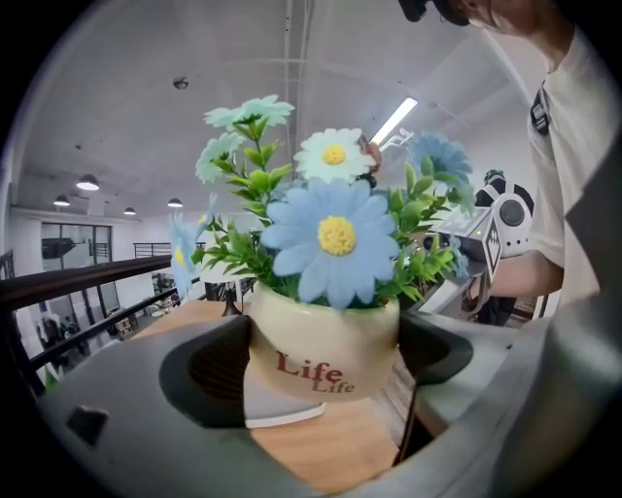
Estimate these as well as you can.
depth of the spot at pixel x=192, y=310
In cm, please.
57.2 centimetres
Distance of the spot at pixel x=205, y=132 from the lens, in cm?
212.8 centimetres
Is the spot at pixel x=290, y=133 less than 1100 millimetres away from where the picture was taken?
No
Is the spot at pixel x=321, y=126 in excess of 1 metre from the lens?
Yes
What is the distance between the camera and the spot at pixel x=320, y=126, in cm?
248.1 centimetres
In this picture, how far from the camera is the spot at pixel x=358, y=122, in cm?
228.5 centimetres
